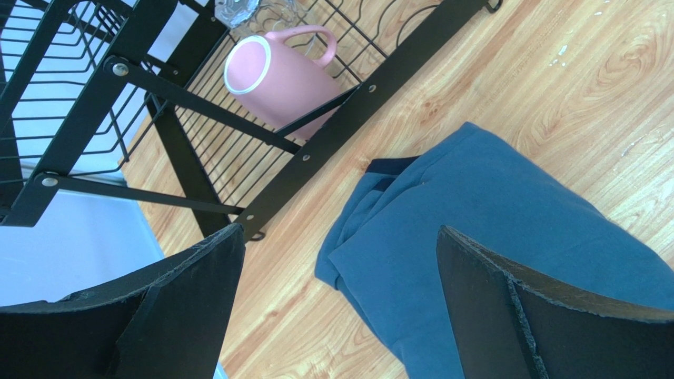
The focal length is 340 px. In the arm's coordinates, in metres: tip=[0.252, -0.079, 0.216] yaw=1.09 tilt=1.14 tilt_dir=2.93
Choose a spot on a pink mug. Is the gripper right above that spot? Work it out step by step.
Pink mug: at (279, 83)
Going straight down, the gripper lands at: (453, 249)
Error right in the image ~ -0.119 m
Error up in the image ~ 0.146 m
Image right, in the arm's axes = (cos(yaw), sin(yaw)) = (cos(1.09), sin(1.09)) = (0.462, 0.887)
Image up, in the arm's axes = (-sin(yaw), cos(yaw)) = (-0.887, 0.462)
Move = error right * image right + error up * image up = -0.119 * (0.462, 0.887) + 0.146 * (-0.887, 0.462) = (-0.184, -0.038) m
Goal = tip + move = (0.252, -0.079) + (-0.184, -0.038) = (0.068, -0.117) m
Length of the move = sqrt((-0.184)**2 + (-0.038)**2) = 0.188 m
Lined up (within 0.02 m)? 0.188 >= 0.02, so no
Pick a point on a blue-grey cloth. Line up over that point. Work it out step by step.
Blue-grey cloth: at (471, 187)
Going straight down, the gripper lands at: (453, 249)
Error right in the image ~ 0.027 m
Error up in the image ~ 0.049 m
Image right, in the arm's axes = (cos(yaw), sin(yaw)) = (cos(1.09), sin(1.09)) = (0.462, 0.887)
Image up, in the arm's axes = (-sin(yaw), cos(yaw)) = (-0.887, 0.462)
Move = error right * image right + error up * image up = 0.027 * (0.462, 0.887) + 0.049 * (-0.887, 0.462) = (-0.031, 0.047) m
Goal = tip + move = (0.252, -0.079) + (-0.031, 0.047) = (0.221, -0.032) m
Length of the move = sqrt((-0.031)**2 + 0.047**2) = 0.056 m
Already lined up (within 0.02 m)? 0.056 >= 0.02, so no
